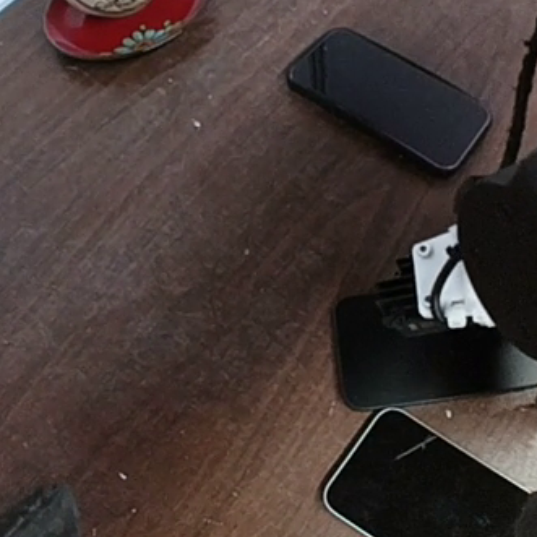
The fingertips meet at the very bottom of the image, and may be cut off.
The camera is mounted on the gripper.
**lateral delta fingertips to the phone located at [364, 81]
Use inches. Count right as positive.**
2

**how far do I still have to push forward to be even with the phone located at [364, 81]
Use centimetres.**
35

